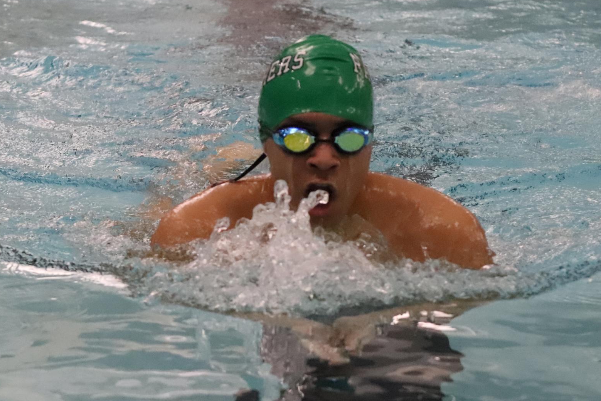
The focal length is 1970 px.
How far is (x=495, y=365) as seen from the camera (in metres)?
4.88

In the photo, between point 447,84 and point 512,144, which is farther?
point 447,84

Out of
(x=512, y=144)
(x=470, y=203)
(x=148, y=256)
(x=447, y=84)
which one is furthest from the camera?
(x=447, y=84)

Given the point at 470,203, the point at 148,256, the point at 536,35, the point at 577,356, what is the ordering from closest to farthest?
1. the point at 577,356
2. the point at 148,256
3. the point at 470,203
4. the point at 536,35

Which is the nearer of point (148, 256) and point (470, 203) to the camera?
point (148, 256)

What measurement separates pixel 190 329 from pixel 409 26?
9.52 metres

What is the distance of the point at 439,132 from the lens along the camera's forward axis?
31.9 feet

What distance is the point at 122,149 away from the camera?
933cm

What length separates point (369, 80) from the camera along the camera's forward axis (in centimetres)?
572

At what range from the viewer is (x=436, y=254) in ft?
18.4

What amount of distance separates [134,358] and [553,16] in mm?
10395

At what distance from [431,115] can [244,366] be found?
5.59m

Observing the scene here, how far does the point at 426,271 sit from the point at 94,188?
3.19 meters

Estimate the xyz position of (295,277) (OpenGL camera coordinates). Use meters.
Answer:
(-0.01, -0.21, -5.39)

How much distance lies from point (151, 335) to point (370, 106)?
3.12 feet

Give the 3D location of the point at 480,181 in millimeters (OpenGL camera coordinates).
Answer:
(779, 81, -8536)

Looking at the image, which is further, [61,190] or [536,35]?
[536,35]

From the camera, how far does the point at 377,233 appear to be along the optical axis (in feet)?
18.9

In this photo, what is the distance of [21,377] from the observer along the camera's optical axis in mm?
4748

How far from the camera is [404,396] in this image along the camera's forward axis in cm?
440

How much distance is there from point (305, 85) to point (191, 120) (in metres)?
4.73

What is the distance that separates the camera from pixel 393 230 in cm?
576

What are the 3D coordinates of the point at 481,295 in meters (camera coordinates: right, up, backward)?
(0.50, -0.26, -5.48)
